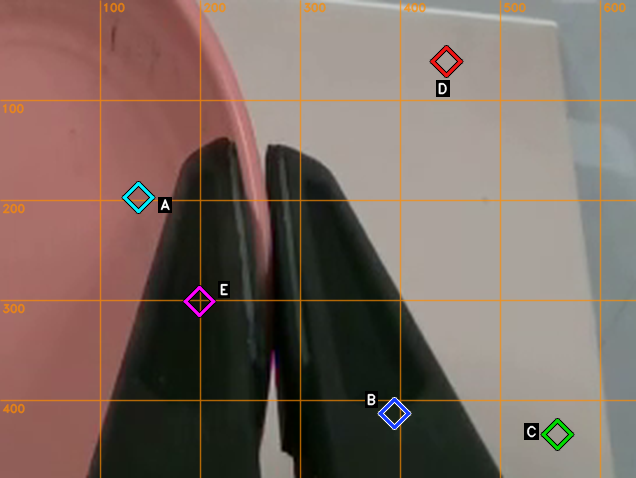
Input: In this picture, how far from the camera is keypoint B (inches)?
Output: approx. 3.3 inches
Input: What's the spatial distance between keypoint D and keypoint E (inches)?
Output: approx. 21.7 inches
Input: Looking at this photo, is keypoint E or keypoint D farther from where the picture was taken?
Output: keypoint D
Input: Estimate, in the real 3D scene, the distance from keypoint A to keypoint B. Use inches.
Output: approx. 3.1 inches
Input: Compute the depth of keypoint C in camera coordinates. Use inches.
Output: approx. 17.1 inches
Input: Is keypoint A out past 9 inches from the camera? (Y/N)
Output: N
